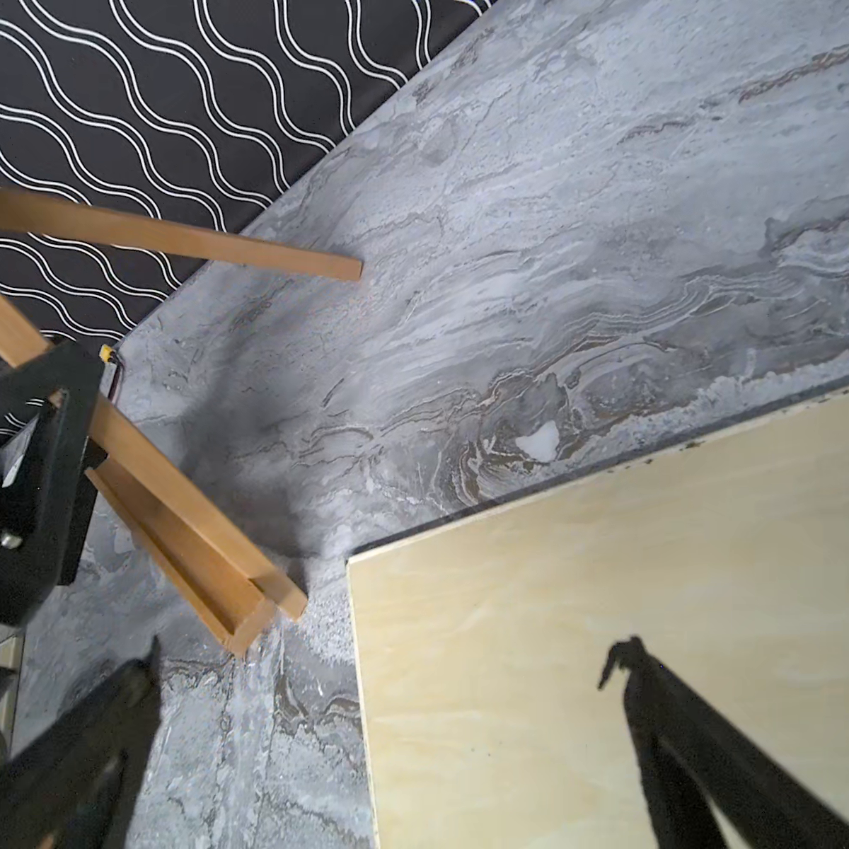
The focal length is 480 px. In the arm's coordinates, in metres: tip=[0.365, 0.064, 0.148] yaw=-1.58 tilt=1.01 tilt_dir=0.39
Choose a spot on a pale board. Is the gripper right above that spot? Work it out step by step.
Pale board: at (847, 561)
Where the gripper would land: (568, 669)
Offset right in the picture ≈ 0.100 m
Offset up in the picture ≈ 0.033 m
Picture right, in the arm's axes = (cos(yaw), sin(yaw)) = (cos(-1.58), sin(-1.58)) = (-0.009, -1.000)
Picture up, in the arm's axes = (-sin(yaw), cos(yaw)) = (1.000, -0.009)
Move = offset right · picture right + offset up · picture up = 0.100 · (-0.009, -1.000) + 0.033 · (1.000, -0.009) = (0.032, -0.100) m
Target = tip + move = (0.365, 0.064) + (0.032, -0.100) = (0.397, -0.036) m
Distance to move = √(0.032² + (-0.100)²) = 0.105 m
Lined up (within 0.02 m)? 0.105 ≥ 0.02, so no
